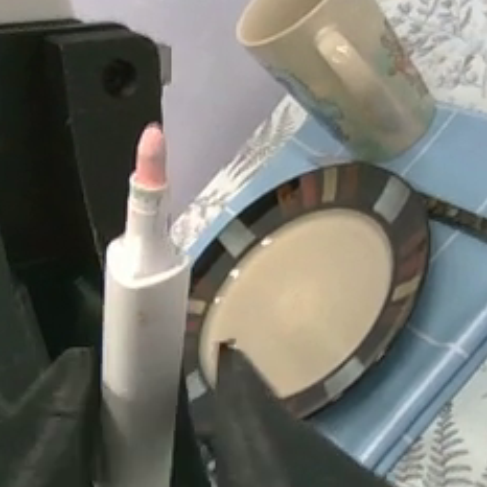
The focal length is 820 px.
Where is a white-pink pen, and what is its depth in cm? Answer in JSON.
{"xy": [145, 264], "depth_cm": 11.5}
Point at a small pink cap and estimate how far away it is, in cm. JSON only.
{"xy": [149, 172], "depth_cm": 11.1}
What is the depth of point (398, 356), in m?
0.49
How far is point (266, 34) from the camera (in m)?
0.59
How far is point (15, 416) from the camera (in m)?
0.11
